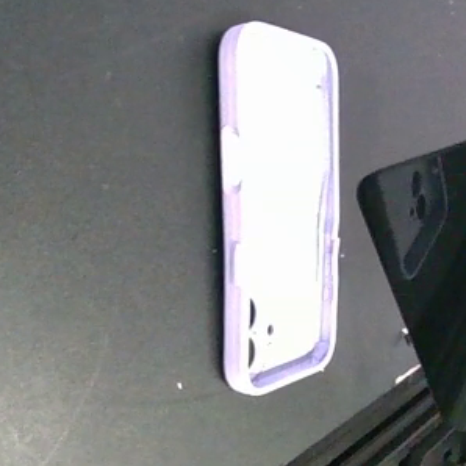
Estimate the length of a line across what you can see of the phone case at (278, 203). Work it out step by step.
Actual size ≈ 15.5 cm
Edge pixels: (278, 27), (278, 388)
Apparent size = 388 - 27 = 361 px
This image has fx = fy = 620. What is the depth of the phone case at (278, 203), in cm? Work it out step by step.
Distance from the camera = focal length · actual size / apparent size = 620 · 15.5 / 361 = 26.6 cm
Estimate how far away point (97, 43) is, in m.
0.201
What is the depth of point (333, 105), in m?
0.288
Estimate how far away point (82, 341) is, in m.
0.208
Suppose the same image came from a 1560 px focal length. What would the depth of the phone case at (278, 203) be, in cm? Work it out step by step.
Distance from the camera = focal length · actual size / apparent size = 1560 · 15.5 / 361 = 67.0 cm
